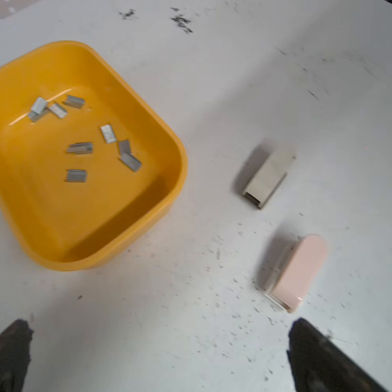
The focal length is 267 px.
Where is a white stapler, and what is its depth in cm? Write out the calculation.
Location: (268, 175)
Edge pixels: (251, 200), (291, 147)
Size in the image = √((291 − 251)² + (200 − 147)²) = 66 px
True size ≈ 6.6 cm
Distance from the camera = focal length × true size ÷ size in the image = 267 × 6.6 ÷ 66 = 26.7 cm
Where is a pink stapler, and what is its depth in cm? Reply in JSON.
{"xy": [298, 272], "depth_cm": 23.1}
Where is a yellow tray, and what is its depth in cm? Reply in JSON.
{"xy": [67, 265], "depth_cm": 20.8}
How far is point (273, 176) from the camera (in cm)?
27.1
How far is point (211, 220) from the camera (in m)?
0.289
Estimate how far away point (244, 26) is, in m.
0.426
